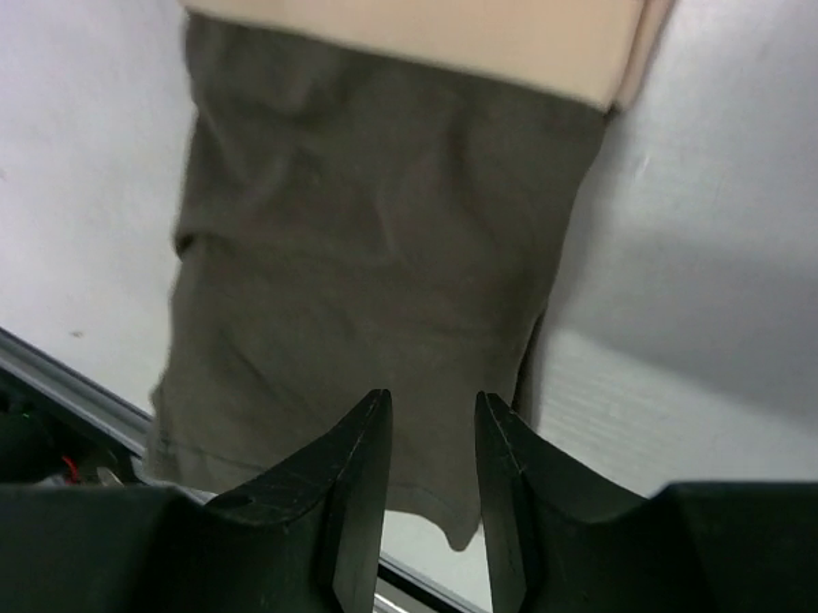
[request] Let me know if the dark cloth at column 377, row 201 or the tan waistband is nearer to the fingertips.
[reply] The dark cloth.
